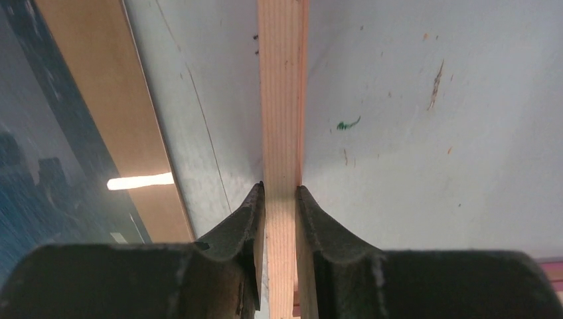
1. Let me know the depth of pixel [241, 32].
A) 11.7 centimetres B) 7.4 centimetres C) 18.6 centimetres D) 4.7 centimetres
A
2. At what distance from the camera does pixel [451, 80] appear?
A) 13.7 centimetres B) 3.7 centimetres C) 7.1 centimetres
A
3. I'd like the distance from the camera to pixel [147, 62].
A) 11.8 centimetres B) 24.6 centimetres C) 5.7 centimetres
A
